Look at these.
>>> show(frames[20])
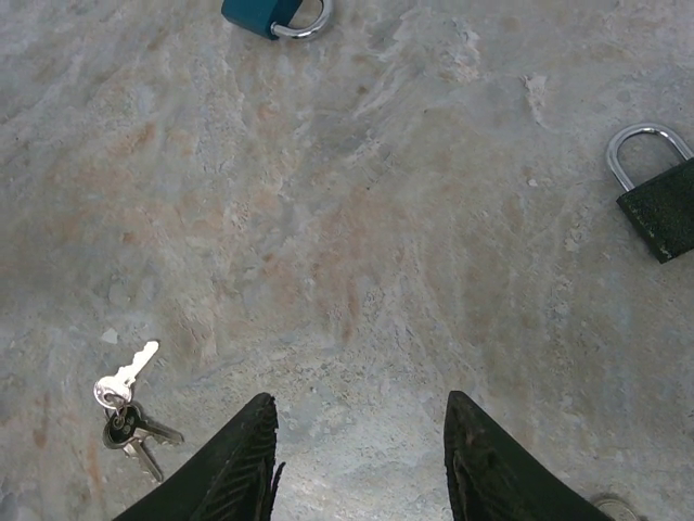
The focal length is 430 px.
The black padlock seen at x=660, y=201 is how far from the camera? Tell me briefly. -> I'd estimate 0.148 metres.
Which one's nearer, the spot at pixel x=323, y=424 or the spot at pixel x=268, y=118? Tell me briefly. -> It looks like the spot at pixel x=323, y=424 is nearer.
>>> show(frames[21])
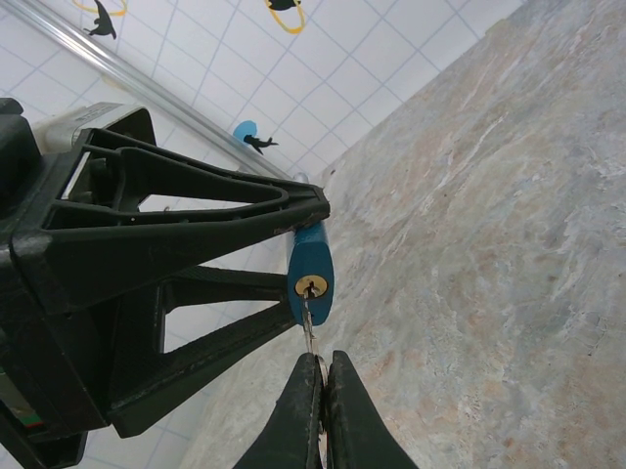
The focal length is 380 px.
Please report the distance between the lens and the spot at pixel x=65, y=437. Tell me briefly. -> It's about 0.118 metres away.
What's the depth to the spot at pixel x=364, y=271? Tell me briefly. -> I'd estimate 0.409 metres.
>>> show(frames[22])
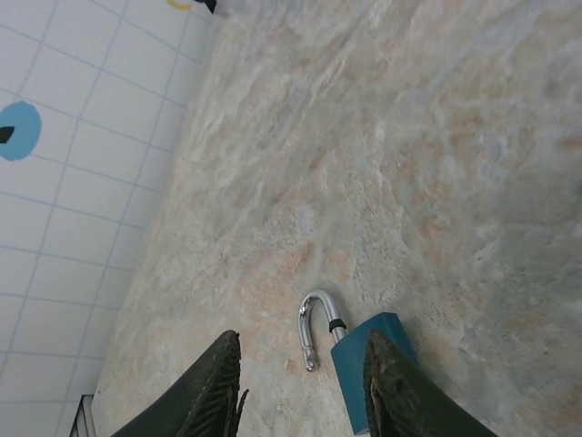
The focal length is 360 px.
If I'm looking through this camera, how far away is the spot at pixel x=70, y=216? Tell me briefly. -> Somewhere near 0.530 metres.
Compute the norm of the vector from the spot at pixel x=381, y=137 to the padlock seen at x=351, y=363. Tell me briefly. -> I'd say 0.113 metres.
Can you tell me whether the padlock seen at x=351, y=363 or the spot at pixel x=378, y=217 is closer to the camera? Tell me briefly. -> The padlock seen at x=351, y=363 sits closer.
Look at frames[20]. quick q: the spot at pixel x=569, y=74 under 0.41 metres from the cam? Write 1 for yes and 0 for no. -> 1
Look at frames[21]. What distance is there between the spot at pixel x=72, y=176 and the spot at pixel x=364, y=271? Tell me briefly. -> Roughly 0.336 metres.
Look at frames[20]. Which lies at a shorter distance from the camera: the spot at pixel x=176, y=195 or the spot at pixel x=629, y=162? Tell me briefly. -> The spot at pixel x=629, y=162, I think.
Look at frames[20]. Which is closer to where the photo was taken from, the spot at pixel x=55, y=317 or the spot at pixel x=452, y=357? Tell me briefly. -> The spot at pixel x=452, y=357 sits closer.
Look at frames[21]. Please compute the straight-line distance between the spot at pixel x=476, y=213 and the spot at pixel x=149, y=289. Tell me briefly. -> Close to 0.256 metres.
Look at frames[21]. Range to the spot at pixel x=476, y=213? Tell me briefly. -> I'd say 0.308 metres.
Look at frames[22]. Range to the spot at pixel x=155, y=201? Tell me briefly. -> It's roughly 0.571 metres from the lens.
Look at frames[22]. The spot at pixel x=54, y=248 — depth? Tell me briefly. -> Looks like 0.520 metres.
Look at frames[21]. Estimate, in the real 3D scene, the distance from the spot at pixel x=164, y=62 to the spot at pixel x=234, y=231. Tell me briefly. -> 0.747 metres or so.
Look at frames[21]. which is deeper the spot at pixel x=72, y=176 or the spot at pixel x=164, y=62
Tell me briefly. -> It's the spot at pixel x=164, y=62.
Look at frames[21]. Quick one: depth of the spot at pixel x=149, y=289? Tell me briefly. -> 0.142 metres, roughly.
